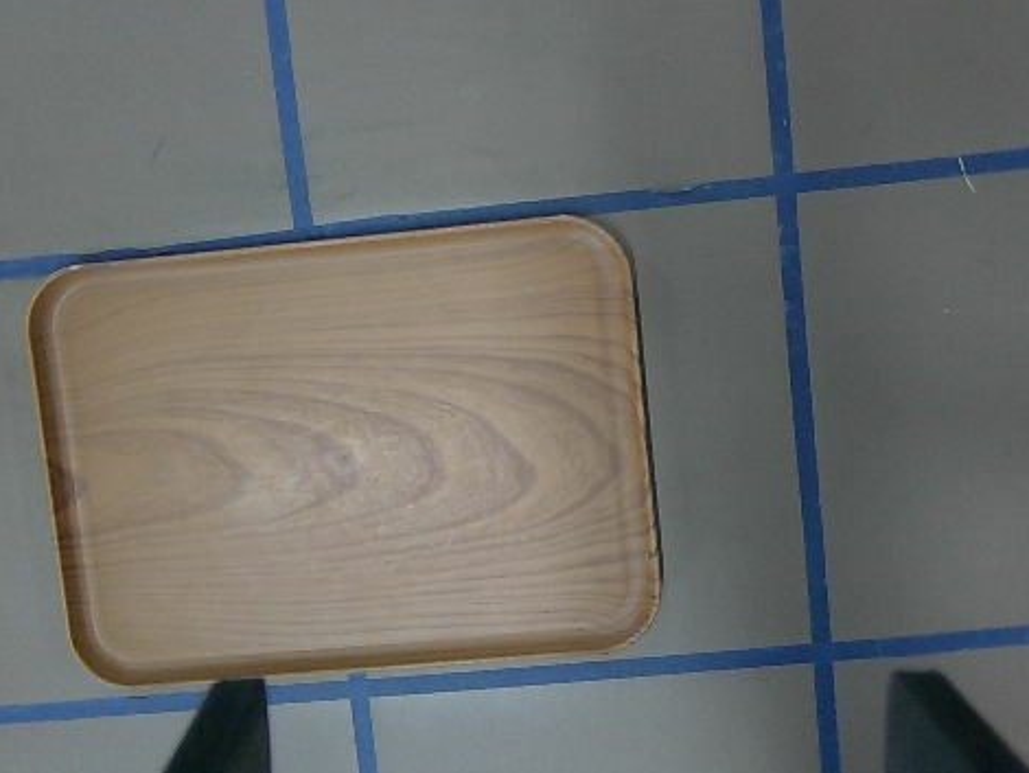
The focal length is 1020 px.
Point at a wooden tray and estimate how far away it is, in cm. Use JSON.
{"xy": [357, 452], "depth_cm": 52.6}
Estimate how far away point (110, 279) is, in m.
0.525
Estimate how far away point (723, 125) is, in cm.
50.4
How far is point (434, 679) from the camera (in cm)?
53.5
